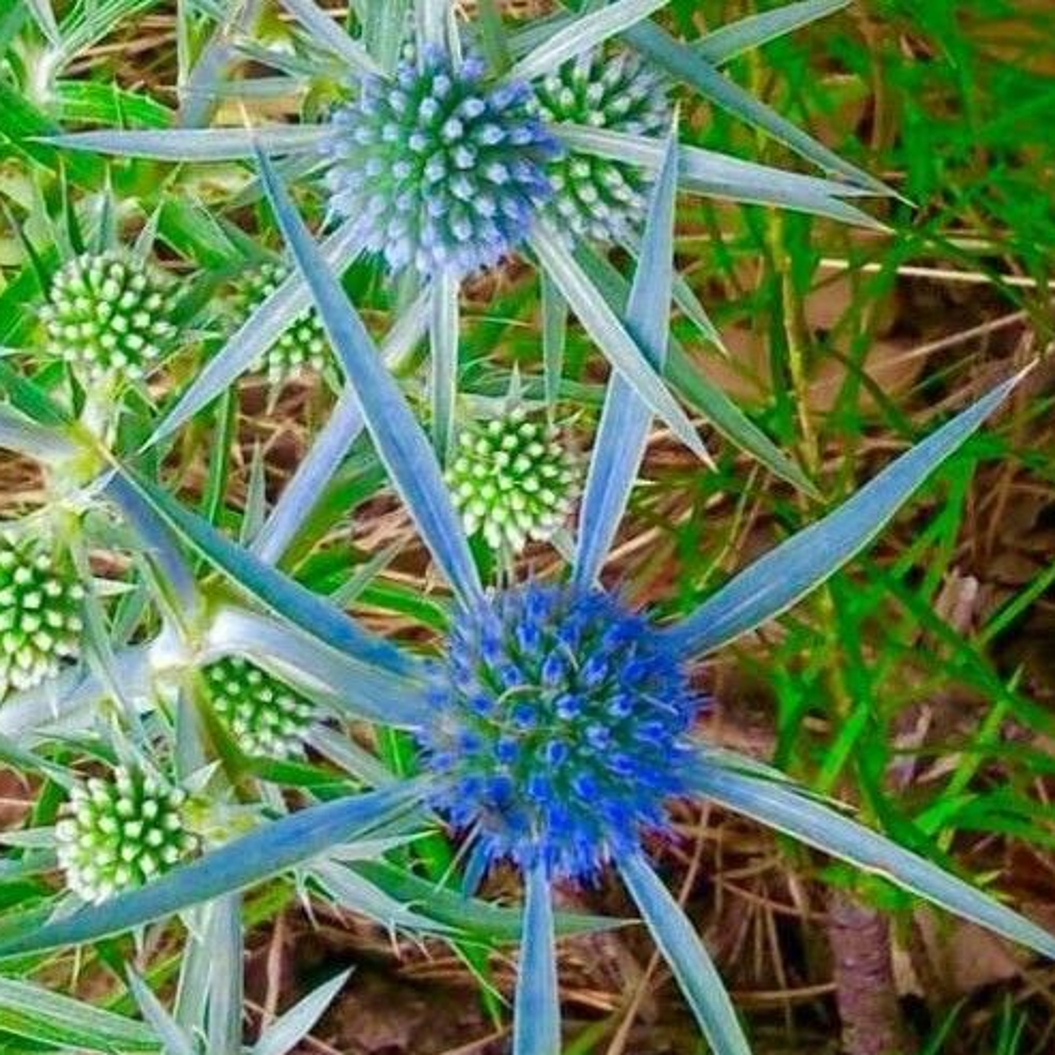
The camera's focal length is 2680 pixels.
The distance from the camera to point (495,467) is 0.196 m.
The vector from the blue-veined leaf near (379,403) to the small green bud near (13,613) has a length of 0.038 m.
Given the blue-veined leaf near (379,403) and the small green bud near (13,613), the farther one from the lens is the small green bud.
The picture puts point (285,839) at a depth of 0.147 m.
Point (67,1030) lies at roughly 0.189 m from the camera.
